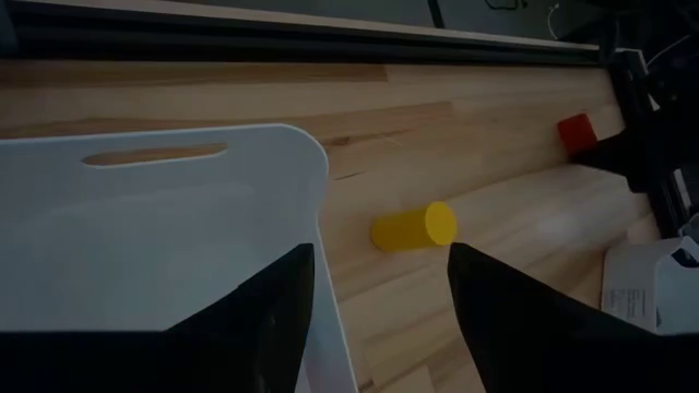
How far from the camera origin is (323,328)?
0.20 metres

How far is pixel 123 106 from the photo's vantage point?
0.661ft

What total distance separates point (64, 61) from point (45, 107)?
0.03m

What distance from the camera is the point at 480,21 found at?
2011 millimetres

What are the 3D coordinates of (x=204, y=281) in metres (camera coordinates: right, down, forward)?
(-0.086, 0.047, 0.206)

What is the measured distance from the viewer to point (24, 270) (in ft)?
0.54

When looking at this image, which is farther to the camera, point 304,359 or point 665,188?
point 665,188

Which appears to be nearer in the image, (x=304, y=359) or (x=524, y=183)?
(x=304, y=359)

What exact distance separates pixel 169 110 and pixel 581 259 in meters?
0.47

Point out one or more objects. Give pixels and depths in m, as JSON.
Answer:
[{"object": "yellow cylinder", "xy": [413, 227], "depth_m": 0.238}]

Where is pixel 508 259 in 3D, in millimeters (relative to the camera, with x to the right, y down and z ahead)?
(159, 60, 358)

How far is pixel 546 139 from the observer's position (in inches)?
17.51

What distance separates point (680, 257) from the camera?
0.45 metres

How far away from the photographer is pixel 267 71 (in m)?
0.26

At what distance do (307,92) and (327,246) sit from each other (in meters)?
0.12

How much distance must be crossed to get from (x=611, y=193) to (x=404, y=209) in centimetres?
39.6

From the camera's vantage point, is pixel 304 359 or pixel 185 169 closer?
pixel 185 169

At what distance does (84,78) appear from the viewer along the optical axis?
19.4 centimetres
